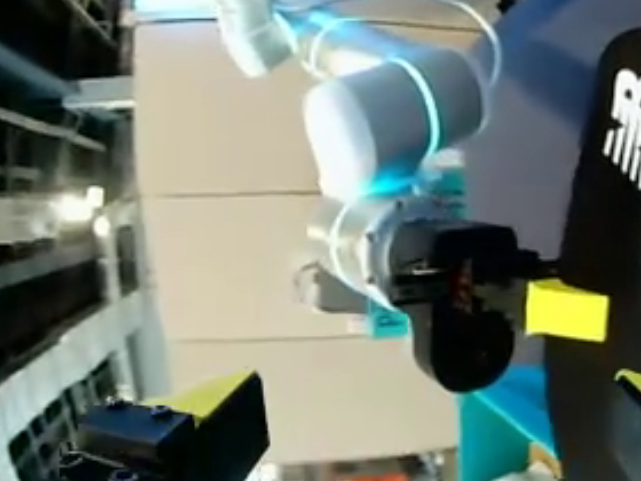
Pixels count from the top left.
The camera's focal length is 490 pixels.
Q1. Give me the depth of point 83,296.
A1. Depth: 6632 mm.

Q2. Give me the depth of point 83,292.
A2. Depth: 6653 mm.

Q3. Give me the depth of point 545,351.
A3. Depth: 234 mm.

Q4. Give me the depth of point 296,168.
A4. Depth: 2229 mm.

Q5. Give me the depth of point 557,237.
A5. Depth: 661 mm.

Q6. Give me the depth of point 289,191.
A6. Depth: 2252 mm.

